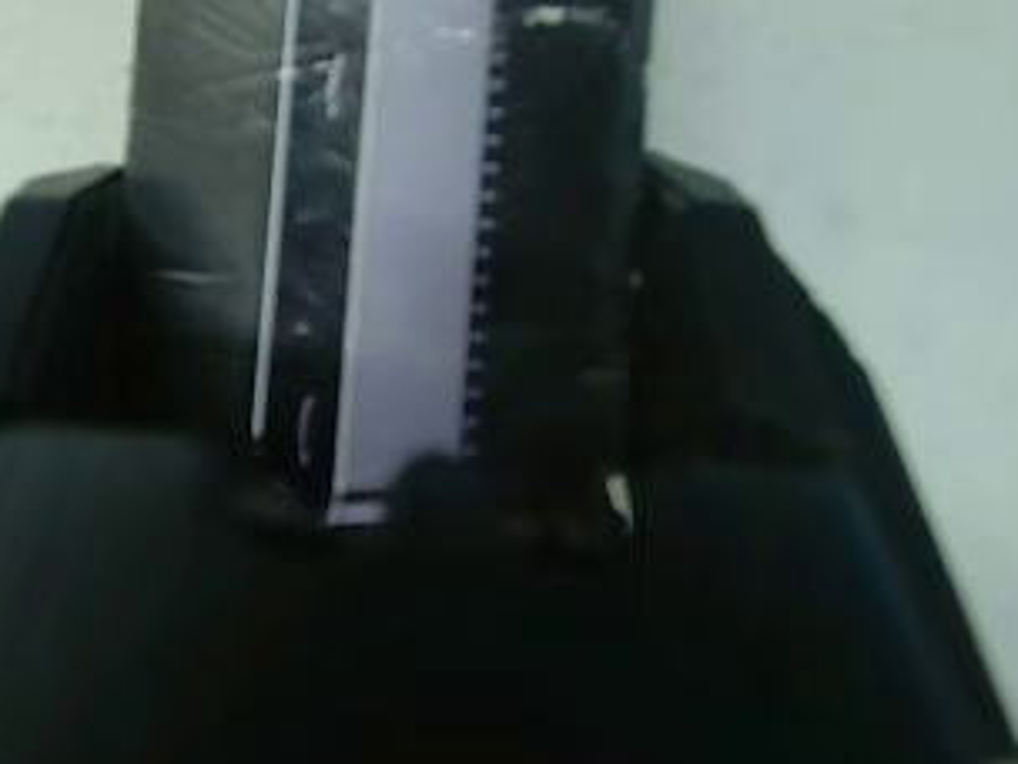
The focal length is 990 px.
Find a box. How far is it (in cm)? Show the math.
Pixel: (457, 293)
Edge pixels: (139, 26), (644, 59)
Size in the image = sqrt((644 - 139)^2 + (59 - 26)^2) = 506 px
True size ≈ 5.0 cm
Depth = focal length * true size / size in the image = 990 * 5.0 / 506 = 9.8 cm
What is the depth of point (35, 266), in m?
0.084
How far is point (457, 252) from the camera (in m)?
0.093
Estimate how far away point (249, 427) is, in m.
0.095
